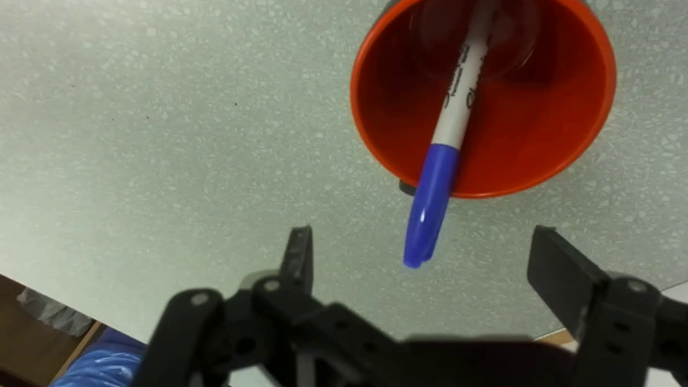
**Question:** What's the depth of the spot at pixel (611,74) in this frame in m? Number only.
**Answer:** 0.128

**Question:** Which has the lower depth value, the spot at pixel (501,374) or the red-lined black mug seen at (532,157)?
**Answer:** spot at pixel (501,374)

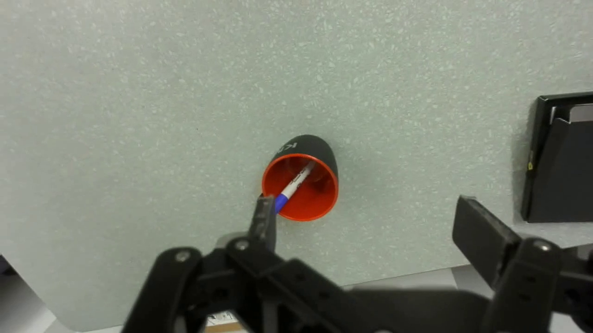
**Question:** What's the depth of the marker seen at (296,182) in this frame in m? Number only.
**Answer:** 0.405

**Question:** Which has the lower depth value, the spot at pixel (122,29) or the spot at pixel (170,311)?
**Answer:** spot at pixel (170,311)

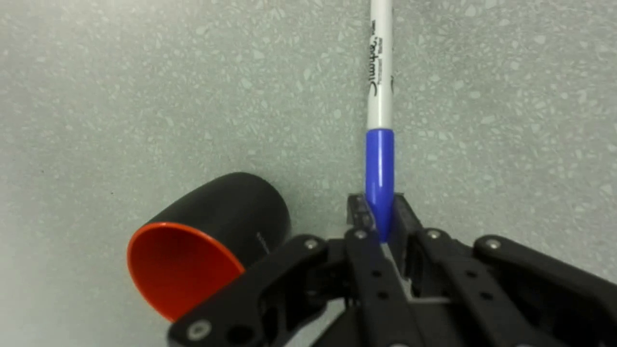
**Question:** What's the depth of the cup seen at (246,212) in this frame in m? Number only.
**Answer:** 0.220

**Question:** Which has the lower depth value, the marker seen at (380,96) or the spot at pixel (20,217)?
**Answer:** marker seen at (380,96)

